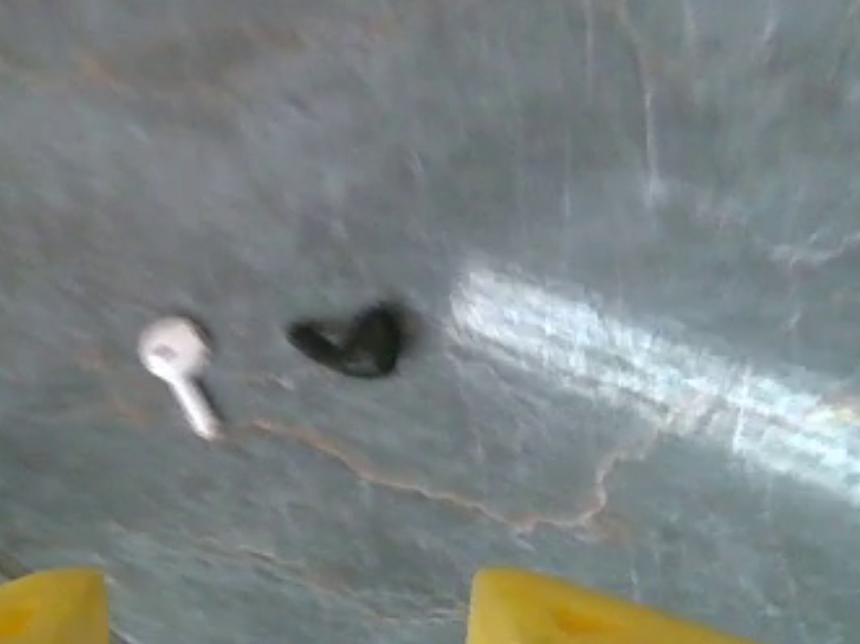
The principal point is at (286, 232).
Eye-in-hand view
To reach the black earbud, what x, y, z offset in inches should be added to the fingertip position? Axes are the camera's: x right, y down, z forward. (0.6, -0.4, 5.7)
